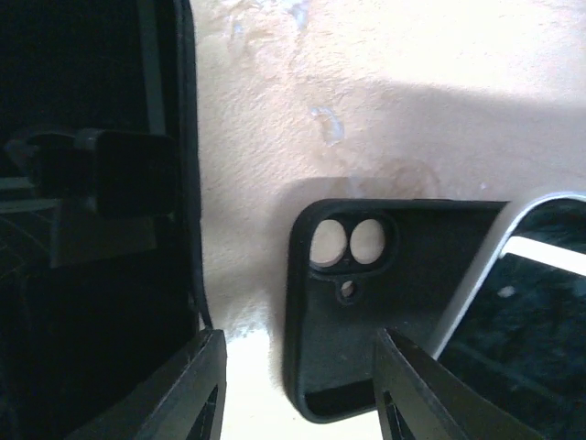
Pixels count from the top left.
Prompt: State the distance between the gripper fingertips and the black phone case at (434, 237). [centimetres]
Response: 7.8

